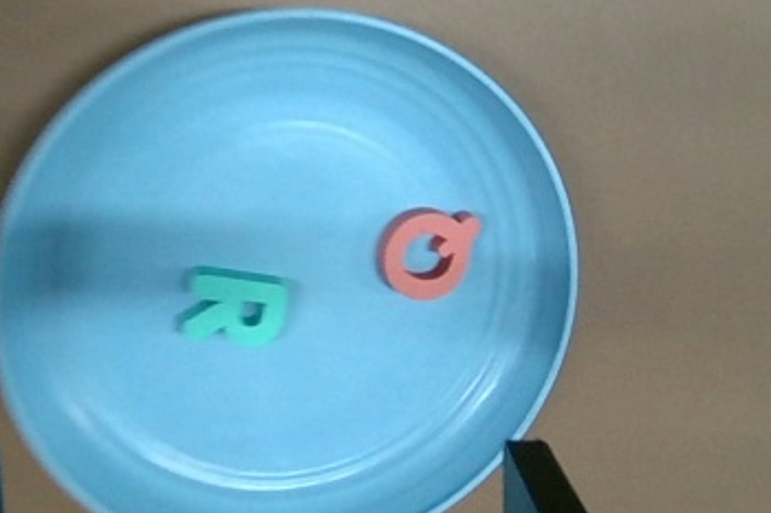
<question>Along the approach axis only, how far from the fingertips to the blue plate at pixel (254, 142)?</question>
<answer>13.0cm.</answer>
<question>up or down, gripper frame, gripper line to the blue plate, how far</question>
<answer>4.6cm up.</answer>
